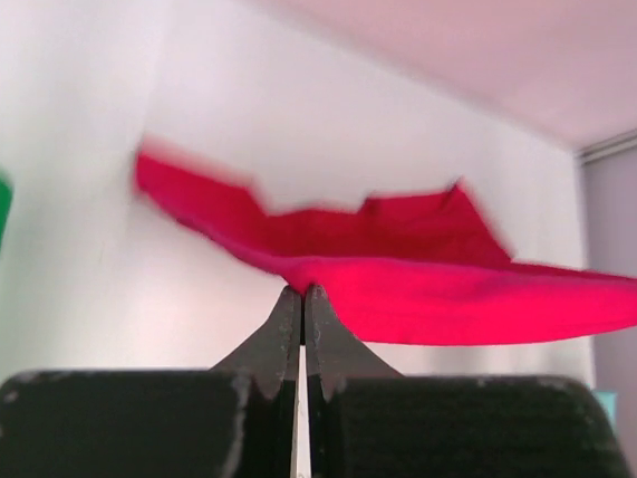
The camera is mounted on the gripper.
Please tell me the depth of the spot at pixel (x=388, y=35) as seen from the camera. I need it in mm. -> About 642 mm.
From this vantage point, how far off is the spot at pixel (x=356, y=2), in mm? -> About 590 mm.
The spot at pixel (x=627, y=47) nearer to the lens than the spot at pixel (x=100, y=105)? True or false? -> False.
